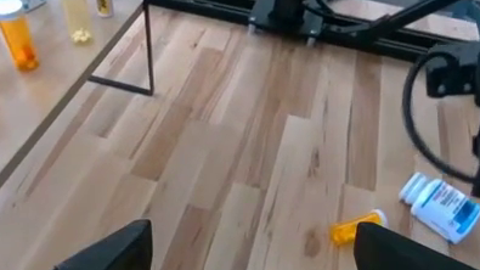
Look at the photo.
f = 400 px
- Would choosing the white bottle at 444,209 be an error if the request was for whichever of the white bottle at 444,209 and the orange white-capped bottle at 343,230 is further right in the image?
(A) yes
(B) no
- B
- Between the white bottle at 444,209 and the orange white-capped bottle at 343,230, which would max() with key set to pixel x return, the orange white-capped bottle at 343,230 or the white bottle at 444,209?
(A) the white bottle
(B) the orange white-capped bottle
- A
